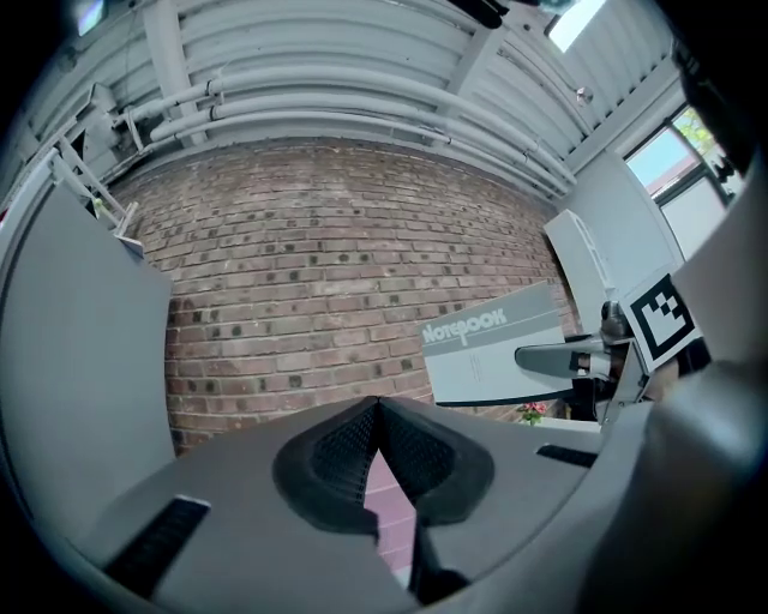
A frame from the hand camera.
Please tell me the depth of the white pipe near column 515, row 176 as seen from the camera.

54.3 inches

